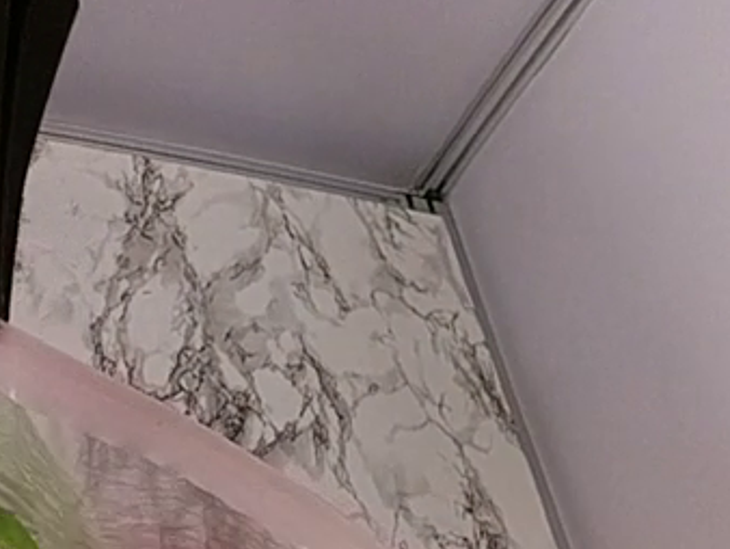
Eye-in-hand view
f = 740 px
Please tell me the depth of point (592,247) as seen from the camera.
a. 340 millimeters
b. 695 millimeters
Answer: b.
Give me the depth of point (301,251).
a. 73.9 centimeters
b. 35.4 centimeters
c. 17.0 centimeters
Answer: a.
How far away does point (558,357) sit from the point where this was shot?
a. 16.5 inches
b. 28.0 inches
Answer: b.
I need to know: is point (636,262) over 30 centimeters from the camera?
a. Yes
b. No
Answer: a.
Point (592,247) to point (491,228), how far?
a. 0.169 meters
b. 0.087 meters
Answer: a.
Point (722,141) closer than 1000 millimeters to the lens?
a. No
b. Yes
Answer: b.
